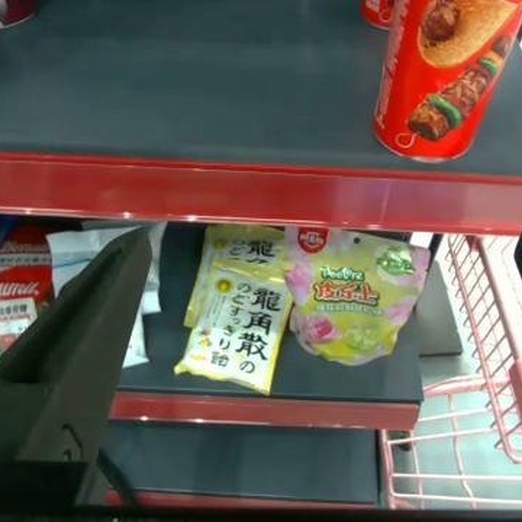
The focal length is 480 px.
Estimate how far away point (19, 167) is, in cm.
29.9
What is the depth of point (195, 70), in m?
0.36
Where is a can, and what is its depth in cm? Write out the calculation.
Position in the image: (451, 35)
Edges: (385, 63), (495, 84)
Apparent span = √((495 - 385)² + (84 - 63)²) = 112 px
True span ≈ 6.0 cm
Distance = focal length · true span / apparent span = 480 · 6.0 / 112 = 25.7 cm
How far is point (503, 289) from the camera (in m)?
0.48
